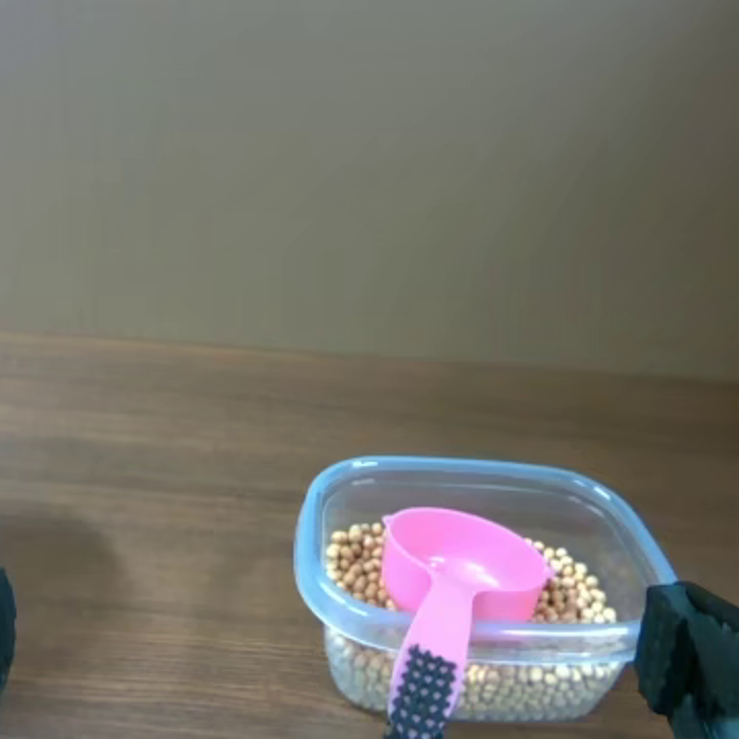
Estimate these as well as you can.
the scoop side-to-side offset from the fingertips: right by 0.069 meters
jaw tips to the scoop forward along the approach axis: 0.182 meters
